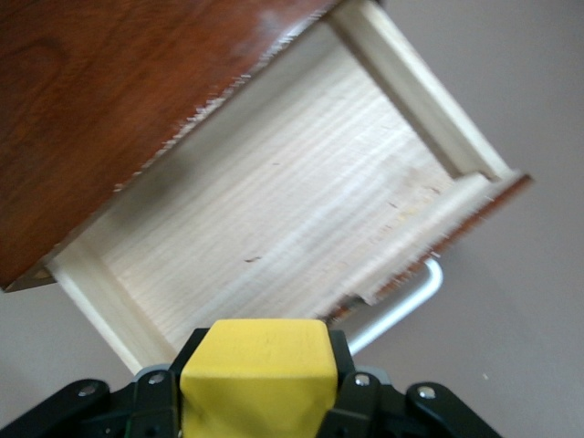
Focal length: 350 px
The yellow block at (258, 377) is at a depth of 10.9 centimeters.
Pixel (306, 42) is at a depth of 30.6 centimeters.
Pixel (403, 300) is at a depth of 28.4 centimeters.
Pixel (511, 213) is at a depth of 40.9 centimeters.
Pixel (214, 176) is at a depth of 31.8 centimeters.
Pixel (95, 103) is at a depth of 23.9 centimeters.
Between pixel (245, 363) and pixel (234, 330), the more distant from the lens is pixel (234, 330).
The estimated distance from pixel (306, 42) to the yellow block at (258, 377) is 28.4 centimeters.
